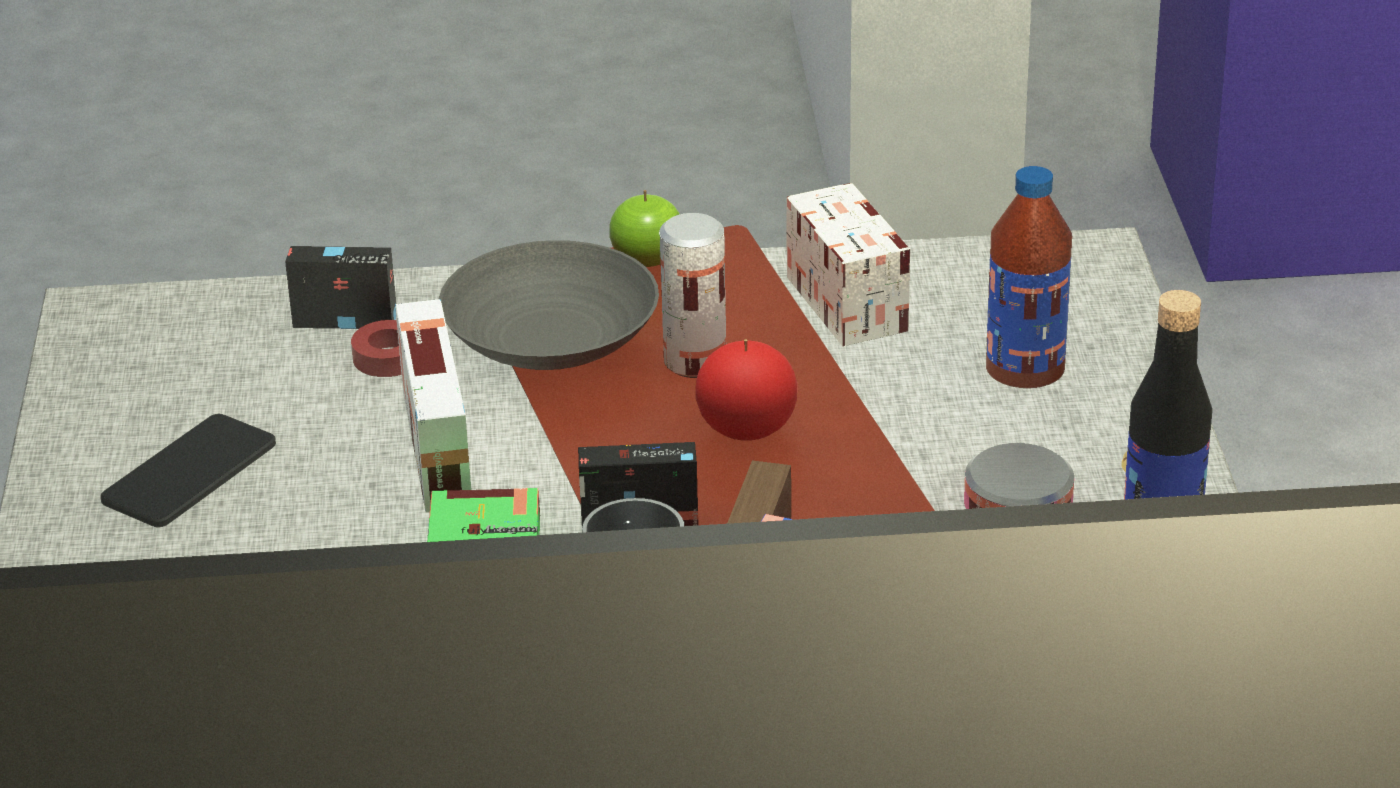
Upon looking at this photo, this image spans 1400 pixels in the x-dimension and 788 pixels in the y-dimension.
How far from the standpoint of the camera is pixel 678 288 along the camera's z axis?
244.7cm

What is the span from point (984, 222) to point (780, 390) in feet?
6.282

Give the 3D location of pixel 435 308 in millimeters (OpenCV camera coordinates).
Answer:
(-216, -70, 2433)

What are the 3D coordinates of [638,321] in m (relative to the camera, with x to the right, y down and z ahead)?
(-0.052, -0.062, 2.530)

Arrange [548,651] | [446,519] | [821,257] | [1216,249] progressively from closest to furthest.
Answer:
[548,651] → [446,519] → [821,257] → [1216,249]

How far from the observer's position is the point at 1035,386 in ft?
8.125

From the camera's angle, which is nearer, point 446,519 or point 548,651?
point 548,651

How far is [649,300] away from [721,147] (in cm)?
208.2

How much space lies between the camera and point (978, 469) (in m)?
2.320

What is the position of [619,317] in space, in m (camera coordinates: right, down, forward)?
(-0.069, -0.066, 2.560)

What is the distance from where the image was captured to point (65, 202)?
4496 mm

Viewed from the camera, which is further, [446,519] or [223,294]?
[223,294]

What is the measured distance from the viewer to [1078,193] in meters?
4.455

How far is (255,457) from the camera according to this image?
2408 millimetres

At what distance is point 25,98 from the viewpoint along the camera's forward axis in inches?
188.18

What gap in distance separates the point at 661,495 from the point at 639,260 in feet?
1.266

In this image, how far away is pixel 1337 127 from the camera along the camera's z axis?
161.71 inches

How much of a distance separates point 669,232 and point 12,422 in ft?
5.951

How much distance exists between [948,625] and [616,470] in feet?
2.062

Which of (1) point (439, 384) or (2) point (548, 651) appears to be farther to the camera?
(1) point (439, 384)

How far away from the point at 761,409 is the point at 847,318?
0.598 ft

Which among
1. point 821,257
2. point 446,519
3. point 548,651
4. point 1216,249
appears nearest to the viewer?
point 548,651

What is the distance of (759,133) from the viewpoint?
4631mm
